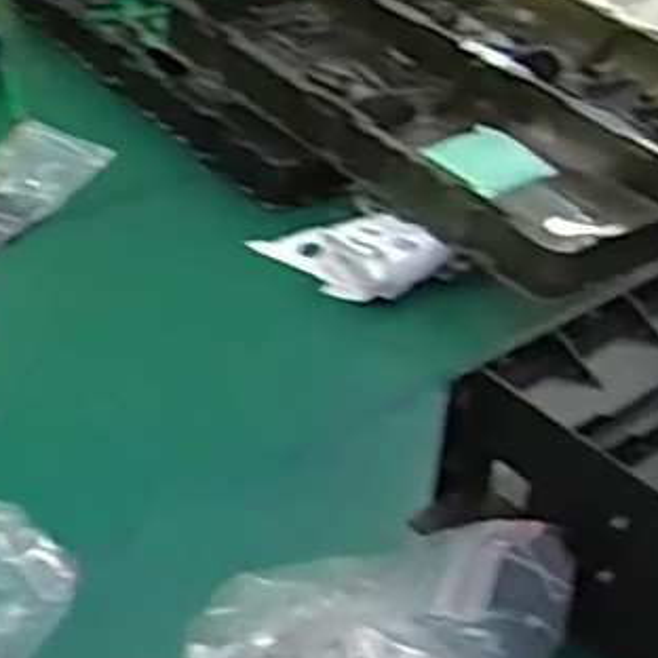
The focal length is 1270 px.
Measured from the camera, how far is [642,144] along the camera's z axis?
0.99 meters

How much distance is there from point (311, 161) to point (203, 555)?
1.287 ft

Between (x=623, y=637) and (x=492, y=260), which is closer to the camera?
(x=623, y=637)

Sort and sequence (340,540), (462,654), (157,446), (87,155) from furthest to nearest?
1. (87,155)
2. (157,446)
3. (340,540)
4. (462,654)

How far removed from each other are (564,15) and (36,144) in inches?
19.99

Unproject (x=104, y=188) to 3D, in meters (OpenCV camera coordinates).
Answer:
(-0.174, -0.109, 0.976)

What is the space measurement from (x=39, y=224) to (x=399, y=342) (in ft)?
0.96

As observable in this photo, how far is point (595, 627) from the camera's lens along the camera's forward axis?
0.59 m

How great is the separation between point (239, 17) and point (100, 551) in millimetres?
608

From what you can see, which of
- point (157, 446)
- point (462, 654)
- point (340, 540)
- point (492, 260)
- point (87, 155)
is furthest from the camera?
point (87, 155)

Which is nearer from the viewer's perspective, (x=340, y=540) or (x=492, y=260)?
(x=340, y=540)

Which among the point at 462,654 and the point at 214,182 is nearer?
the point at 462,654

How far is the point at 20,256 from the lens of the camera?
910 mm

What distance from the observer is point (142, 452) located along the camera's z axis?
774mm

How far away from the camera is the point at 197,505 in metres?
0.73

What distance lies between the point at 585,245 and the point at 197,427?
0.909ft

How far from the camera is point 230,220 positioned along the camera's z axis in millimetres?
964

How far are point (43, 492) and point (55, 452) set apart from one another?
0.04 m

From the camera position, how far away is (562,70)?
43.19 inches

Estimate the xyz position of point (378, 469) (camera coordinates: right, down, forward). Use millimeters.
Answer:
(28, 80, 723)

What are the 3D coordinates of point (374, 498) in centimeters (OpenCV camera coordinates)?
(2.5, 9.3, 69.6)

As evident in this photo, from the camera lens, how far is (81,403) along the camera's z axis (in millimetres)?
816

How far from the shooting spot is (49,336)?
0.86 meters
